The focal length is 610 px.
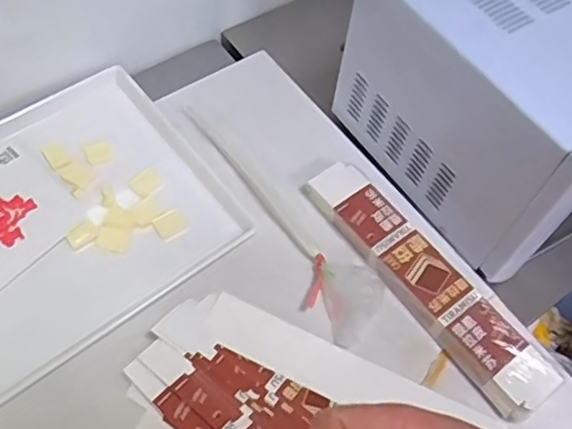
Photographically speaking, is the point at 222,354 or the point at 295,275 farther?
the point at 295,275

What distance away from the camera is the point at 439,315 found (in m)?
0.667

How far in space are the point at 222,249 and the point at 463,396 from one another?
312mm

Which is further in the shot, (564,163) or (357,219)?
(357,219)

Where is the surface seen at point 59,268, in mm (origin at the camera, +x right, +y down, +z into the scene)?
(-259, 62, 700)

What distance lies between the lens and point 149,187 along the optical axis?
76.4 centimetres

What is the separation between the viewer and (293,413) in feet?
2.029

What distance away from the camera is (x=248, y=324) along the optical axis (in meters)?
0.681

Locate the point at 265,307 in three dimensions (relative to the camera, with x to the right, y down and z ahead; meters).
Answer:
(-0.024, 0.106, 0.698)

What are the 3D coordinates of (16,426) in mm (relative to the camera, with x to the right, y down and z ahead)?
(-263, 207, 598)

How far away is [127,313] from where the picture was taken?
695mm

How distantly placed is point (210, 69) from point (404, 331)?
0.495m

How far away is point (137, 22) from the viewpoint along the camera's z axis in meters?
0.886

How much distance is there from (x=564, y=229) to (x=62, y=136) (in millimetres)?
742

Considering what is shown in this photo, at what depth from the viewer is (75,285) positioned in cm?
69.6

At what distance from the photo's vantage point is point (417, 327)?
69.5cm

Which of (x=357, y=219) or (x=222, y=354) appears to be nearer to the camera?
(x=222, y=354)

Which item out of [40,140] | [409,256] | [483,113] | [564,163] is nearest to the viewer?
[564,163]

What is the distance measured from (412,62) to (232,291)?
325mm

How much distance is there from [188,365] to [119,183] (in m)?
0.255

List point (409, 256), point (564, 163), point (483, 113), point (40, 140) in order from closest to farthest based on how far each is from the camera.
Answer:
point (564, 163), point (483, 113), point (409, 256), point (40, 140)

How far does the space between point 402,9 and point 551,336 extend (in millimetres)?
921

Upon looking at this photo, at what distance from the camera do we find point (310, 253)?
72.5 cm
